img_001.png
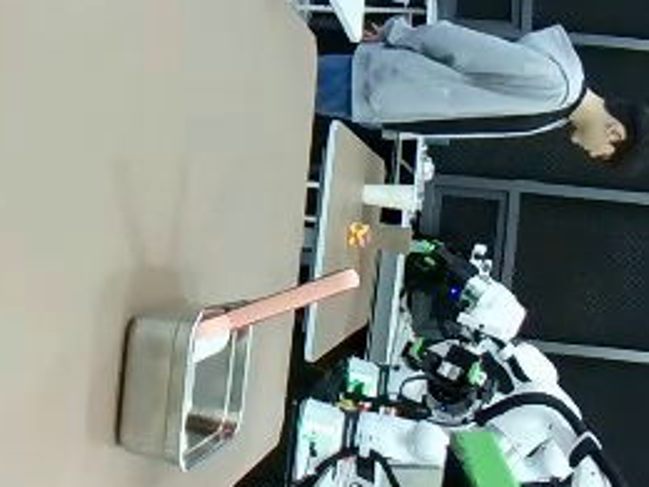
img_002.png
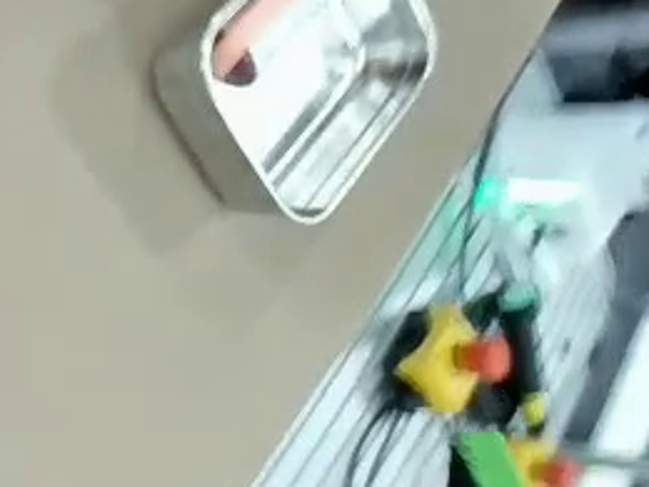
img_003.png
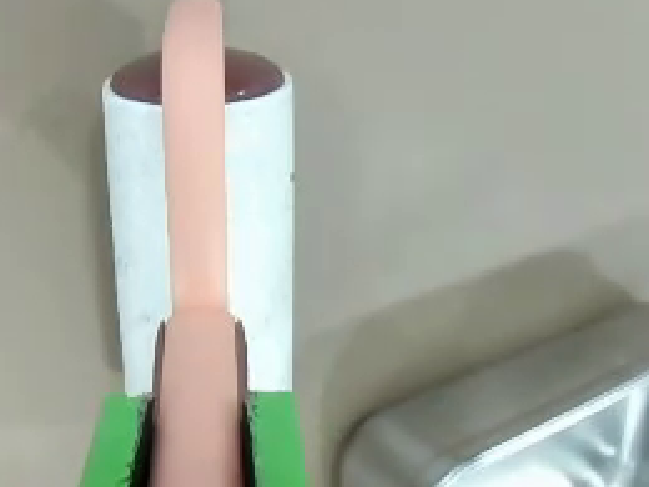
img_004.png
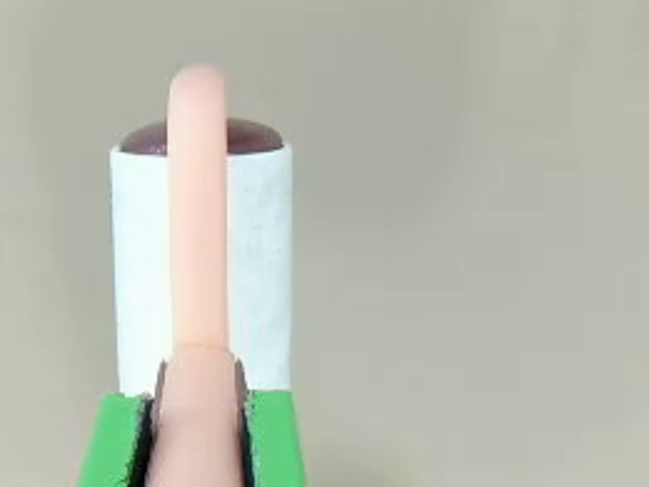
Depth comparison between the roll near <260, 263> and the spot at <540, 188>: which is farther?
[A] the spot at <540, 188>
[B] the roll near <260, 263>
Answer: A
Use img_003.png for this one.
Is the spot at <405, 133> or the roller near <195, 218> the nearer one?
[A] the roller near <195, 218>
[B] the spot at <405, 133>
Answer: A
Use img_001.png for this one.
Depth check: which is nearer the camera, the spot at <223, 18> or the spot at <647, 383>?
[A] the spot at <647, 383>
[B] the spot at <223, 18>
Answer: B
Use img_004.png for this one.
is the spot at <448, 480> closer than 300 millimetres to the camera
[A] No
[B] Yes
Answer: A
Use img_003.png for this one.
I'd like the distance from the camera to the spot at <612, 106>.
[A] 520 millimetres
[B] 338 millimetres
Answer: B
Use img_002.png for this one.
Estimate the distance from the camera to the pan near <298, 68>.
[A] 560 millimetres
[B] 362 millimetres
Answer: A
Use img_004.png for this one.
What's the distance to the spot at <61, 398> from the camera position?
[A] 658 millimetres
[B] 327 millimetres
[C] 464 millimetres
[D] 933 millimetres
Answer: C
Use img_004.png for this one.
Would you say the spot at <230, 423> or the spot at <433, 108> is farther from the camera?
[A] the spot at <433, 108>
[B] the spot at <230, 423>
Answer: A
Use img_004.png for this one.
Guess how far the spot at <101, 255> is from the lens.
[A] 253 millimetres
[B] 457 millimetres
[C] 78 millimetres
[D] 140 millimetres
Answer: B
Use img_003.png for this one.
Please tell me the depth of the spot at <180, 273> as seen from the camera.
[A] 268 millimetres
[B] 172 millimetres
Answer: B
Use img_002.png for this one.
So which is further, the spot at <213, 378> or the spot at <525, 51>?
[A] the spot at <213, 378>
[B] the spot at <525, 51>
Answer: B
